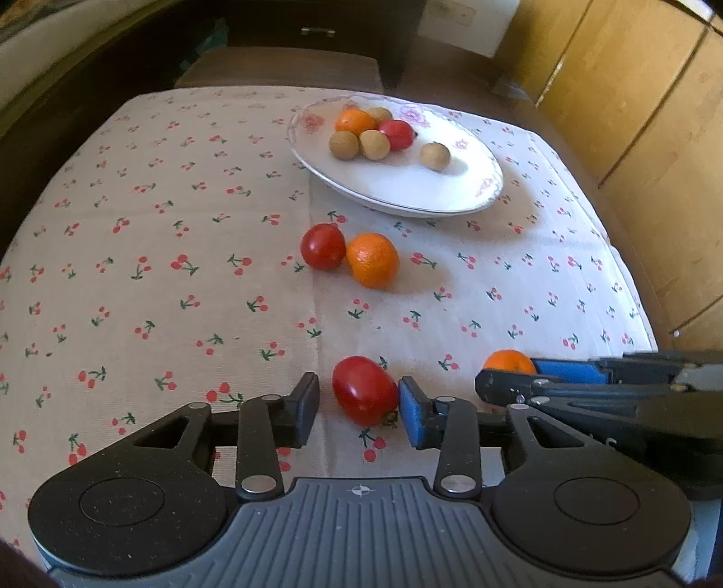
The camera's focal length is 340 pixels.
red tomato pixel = <364, 391>
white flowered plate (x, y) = <407, 195>
